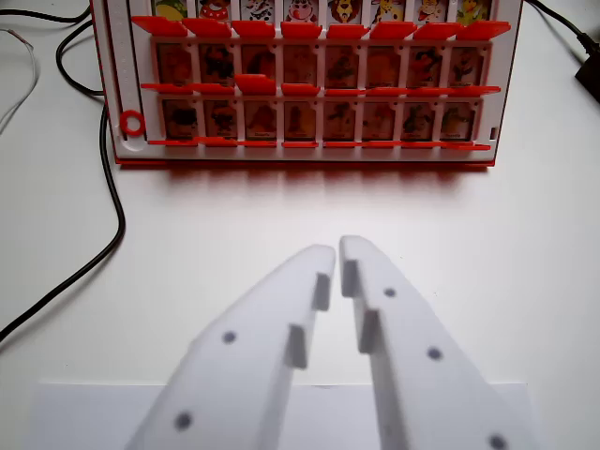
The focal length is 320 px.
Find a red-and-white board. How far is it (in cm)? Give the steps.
Position in the image: (308, 155)
Opposite edges: (102, 82), (509, 82)
Span in the image = 509 − 102 = 407 px
Physical span ≈ 30.6 cm
Distance from the camera = focal length × physical span ÷ span in the image = 320 × 30.6 ÷ 407 = 24.1 cm
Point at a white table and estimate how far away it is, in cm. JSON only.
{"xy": [525, 216], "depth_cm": 25.5}
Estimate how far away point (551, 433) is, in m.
0.181
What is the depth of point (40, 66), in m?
0.332
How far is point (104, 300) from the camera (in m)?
0.216
